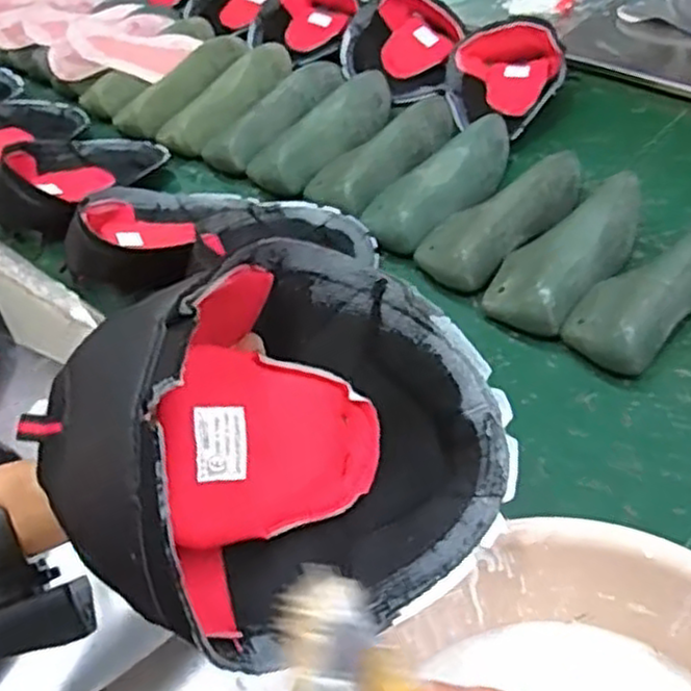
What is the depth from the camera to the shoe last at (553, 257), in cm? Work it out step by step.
Edges: (637, 177), (497, 321)
Real size parallel to the image plane ~ 22.3 cm
Size in pixels = sqrt((637 - 497)**2 + (321 - 177)**2) = 201 px
Focal length ~ 760 px
Depth = focal length * real size / size in pixels = 760 * 22.3 / 201 = 84.3 cm
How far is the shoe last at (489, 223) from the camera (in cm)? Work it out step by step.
Edges: (432, 279), (576, 156)
Real size parallel to the image plane ~ 22.2 cm
Size in pixels = sqrt((576 - 432)**2 + (279 - 156)**2) = 189 px
Depth = focal length * real size / size in pixels = 760 * 22.2 / 189 = 89.3 cm
